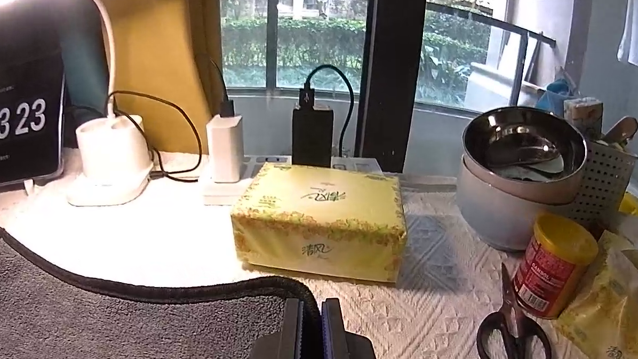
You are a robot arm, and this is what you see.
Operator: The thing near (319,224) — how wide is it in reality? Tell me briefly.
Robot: About 12.0 cm across.
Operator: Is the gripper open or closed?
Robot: Nearly closed
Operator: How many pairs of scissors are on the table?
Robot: One pair
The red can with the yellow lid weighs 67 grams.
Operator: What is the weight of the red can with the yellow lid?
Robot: The red can with the yellow lid weighs 67 grams.
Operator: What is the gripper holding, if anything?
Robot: The gripper isn't holding anything.
